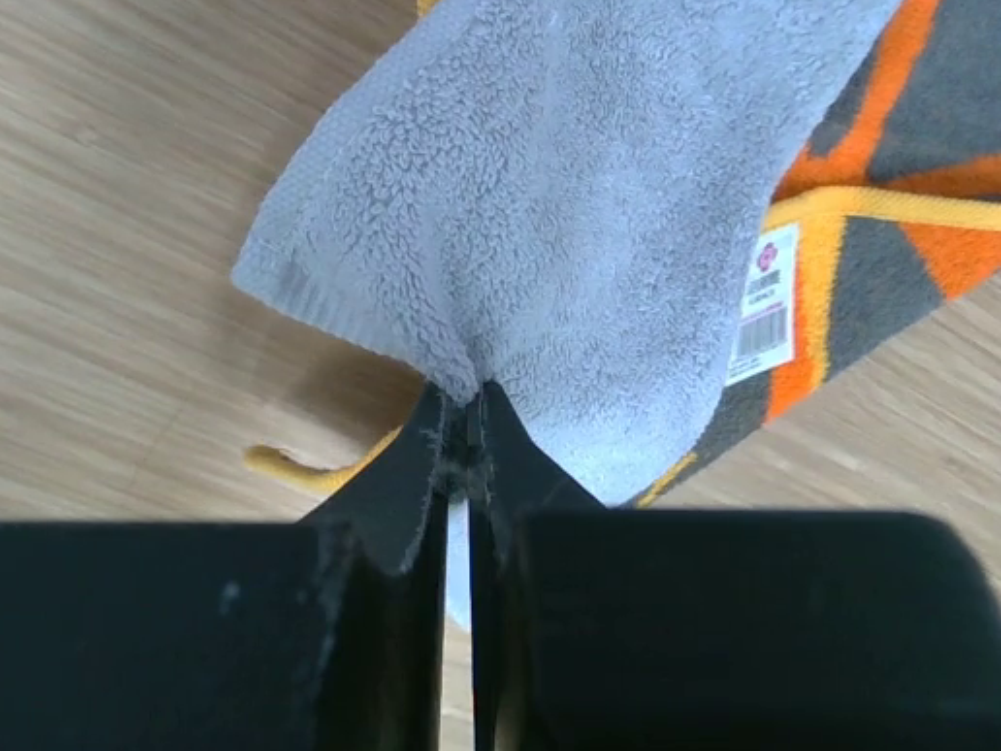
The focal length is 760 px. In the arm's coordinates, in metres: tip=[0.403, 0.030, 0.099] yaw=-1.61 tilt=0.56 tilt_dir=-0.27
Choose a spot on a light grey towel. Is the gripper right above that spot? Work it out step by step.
Light grey towel: at (526, 206)
Where the gripper would land: (428, 265)
Error right in the image ≈ 0.016 m
Error up in the image ≈ 0.031 m
Image right, in the arm's axes = (cos(yaw), sin(yaw)) = (cos(-1.61), sin(-1.61)) = (-0.039, -0.999)
Image up, in the arm's axes = (-sin(yaw), cos(yaw)) = (0.999, -0.039)
Move = error right · image right + error up · image up = 0.016 · (-0.039, -0.999) + 0.031 · (0.999, -0.039) = (0.030, -0.017) m
New position = tip + move = (0.403, 0.030) + (0.030, -0.017) = (0.433, 0.013) m
Length of the move = √(0.030² + (-0.017)²) = 0.034 m
Lined up (within 0.02 m)? 0.034 ≥ 0.02, so no
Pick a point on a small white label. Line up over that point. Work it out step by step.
Small white label: at (763, 346)
Where the gripper would land: (428, 265)
Error right in the image ≈ 0.098 m
Error up in the image ≈ -0.022 m
Image right, in the arm's axes = (cos(yaw), sin(yaw)) = (cos(-1.61), sin(-1.61)) = (-0.039, -0.999)
Image up, in the arm's axes = (-sin(yaw), cos(yaw)) = (0.999, -0.039)
Move = error right · image right + error up · image up = 0.098 · (-0.039, -0.999) + (-0.022) · (0.999, -0.039) = (-0.026, -0.097) m
New position = tip + move = (0.403, 0.030) + (-0.026, -0.097) = (0.377, -0.067) m
Length of the move = √((-0.026)² + (-0.097)²) = 0.100 m
Lined up already (within 0.02 m)? 0.100 ≥ 0.02, so no
